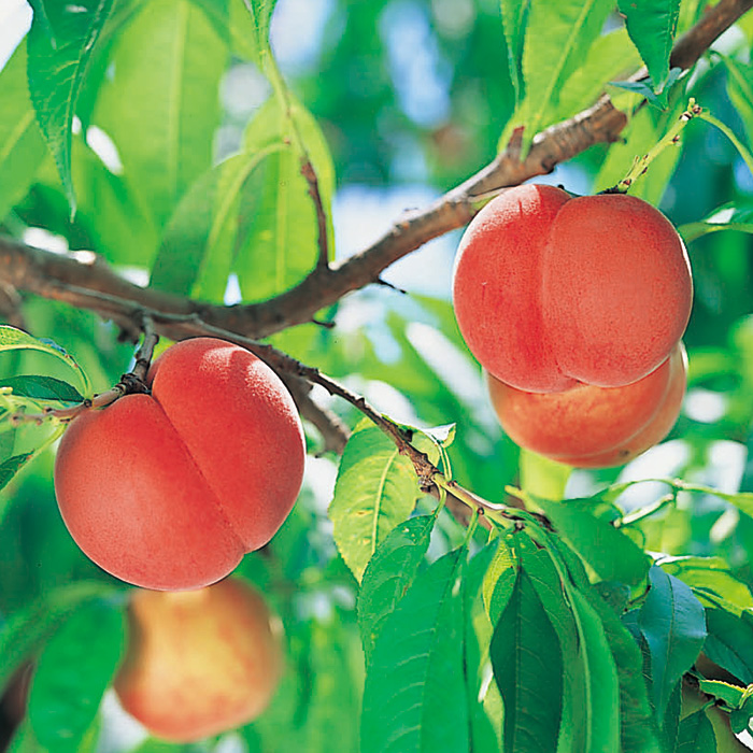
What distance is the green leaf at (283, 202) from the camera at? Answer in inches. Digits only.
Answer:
21.9
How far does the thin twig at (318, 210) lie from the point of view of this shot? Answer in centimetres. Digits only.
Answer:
47.9
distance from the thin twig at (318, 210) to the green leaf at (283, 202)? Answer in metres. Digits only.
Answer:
0.079
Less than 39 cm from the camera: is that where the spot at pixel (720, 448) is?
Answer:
no
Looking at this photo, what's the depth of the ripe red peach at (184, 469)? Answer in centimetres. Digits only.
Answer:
39.3
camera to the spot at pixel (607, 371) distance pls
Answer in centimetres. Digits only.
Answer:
41.3
